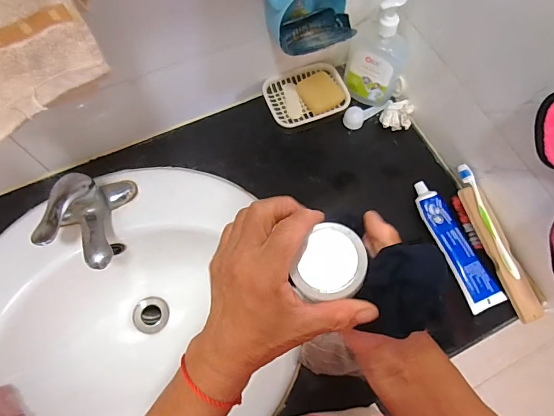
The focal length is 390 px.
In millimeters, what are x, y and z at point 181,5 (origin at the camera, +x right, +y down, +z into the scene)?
(-123, -261, 502)

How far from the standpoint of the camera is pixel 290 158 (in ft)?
2.136

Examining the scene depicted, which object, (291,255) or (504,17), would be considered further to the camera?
(504,17)

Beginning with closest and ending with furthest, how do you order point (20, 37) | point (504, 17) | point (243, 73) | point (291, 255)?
point (291, 255)
point (20, 37)
point (504, 17)
point (243, 73)

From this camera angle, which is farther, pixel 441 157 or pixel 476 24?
pixel 441 157

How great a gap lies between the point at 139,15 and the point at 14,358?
0.486m

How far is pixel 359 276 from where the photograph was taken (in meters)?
0.267

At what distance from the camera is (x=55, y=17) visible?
0.984 ft

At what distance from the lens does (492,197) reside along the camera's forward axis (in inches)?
23.08

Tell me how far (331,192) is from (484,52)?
0.287m

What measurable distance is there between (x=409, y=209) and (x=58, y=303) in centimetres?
56.3

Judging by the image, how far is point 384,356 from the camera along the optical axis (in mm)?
291

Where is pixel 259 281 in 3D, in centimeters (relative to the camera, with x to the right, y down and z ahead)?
(-1.2, 4.9, 25.8)

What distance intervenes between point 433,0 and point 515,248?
380 mm

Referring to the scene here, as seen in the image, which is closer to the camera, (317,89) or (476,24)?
(476,24)

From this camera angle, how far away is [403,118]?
66.1 cm

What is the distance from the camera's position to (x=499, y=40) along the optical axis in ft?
1.534

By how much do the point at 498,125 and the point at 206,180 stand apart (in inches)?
16.85

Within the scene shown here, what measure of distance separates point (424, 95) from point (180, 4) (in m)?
0.396

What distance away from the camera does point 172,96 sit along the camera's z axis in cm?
60.9

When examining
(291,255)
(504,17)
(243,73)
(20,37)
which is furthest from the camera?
(243,73)

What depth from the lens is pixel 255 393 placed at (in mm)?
606

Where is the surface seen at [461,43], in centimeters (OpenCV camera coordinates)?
(24.9, -22.2, 52.4)
